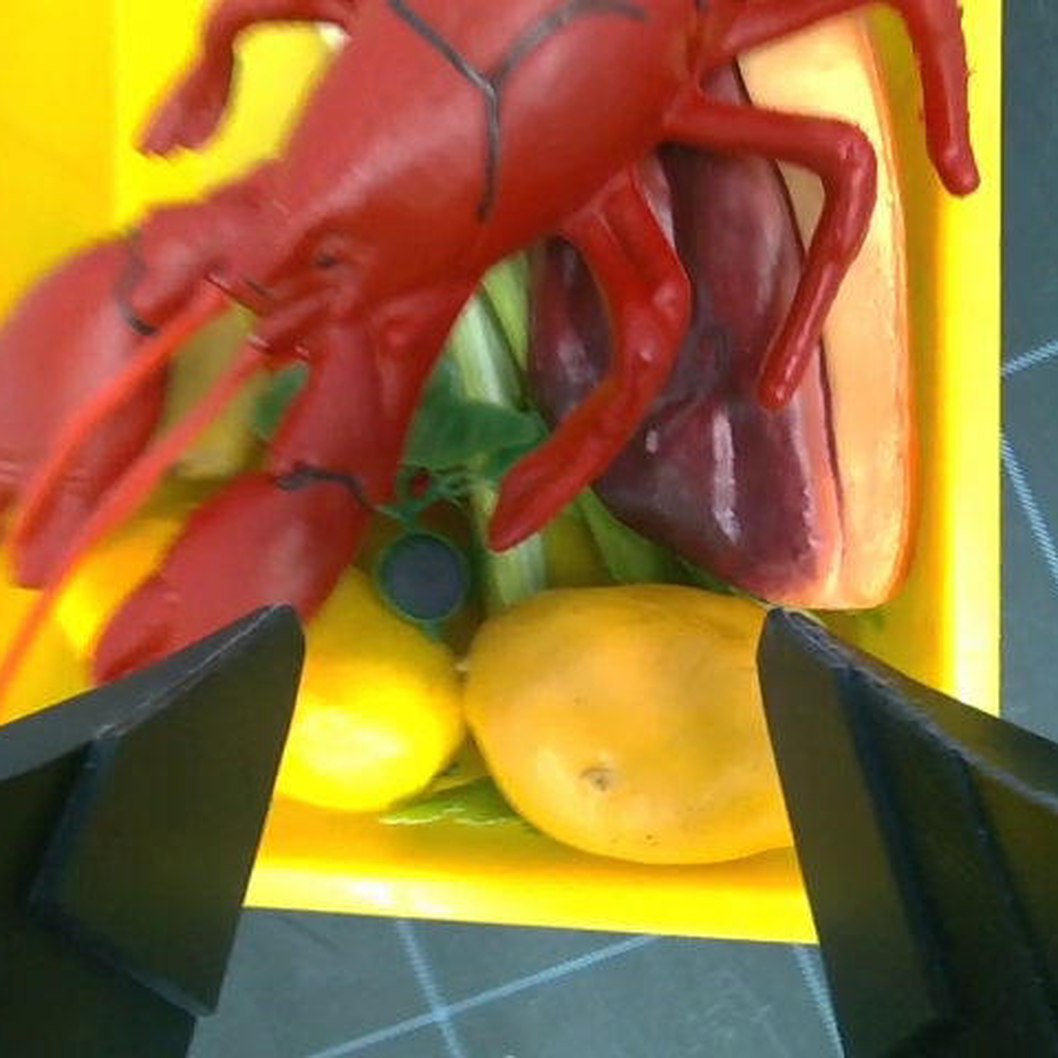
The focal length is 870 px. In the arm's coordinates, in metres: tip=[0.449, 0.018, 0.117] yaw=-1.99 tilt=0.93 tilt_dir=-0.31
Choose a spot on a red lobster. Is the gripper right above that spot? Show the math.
Red lobster: pixel (430, 199)
Going straight down, the gripper lands at: (552, 620)
Error right in the picture ≈ -0.015 m
Error up in the picture ≈ 0.072 m
Picture right, in the arm's axes = (cos(yaw), sin(yaw)) = (cos(-1.99), sin(-1.99)) = (-0.407, -0.913)
Picture up, in the arm's axes = (-sin(yaw), cos(yaw)) = (0.913, -0.407)
Move = error right × picture right + error up × picture up = -0.015 × (-0.407, -0.913) + 0.072 × (0.913, -0.407) = (0.072, -0.016) m
Target = tip + move = (0.449, 0.018) + (0.072, -0.016) = (0.521, 0.002) m
Length of the move = √(0.072² + (-0.016)²) = 0.074 m
Lined up (within 0.02 m)? 0.074 ≥ 0.02, so no
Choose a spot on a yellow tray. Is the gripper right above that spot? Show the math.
Yellow tray: pixel (968, 441)
Going straight down, the gripper lands at: (552, 620)
Error right in the picture ≈ 0.084 m
Error up in the picture ≈ 0.037 m
Picture right, in the arm's axes = (cos(yaw), sin(yaw)) = (cos(-1.99), sin(-1.99)) = (-0.407, -0.913)
Picture up, in the arm's axes = (-sin(yaw), cos(yaw)) = (0.913, -0.407)
Move = error right × picture right + error up × picture up = 0.084 × (-0.407, -0.913) + 0.037 × (0.913, -0.407) = (0.000, -0.092) m
Target = tip + move = (0.449, 0.018) + (0.000, -0.092) = (0.449, -0.074) m
Length of the move = √(0.000² + (-0.092)²) = 0.092 m
Lined up (within 0.02 m)? 0.092 ≥ 0.02, so no
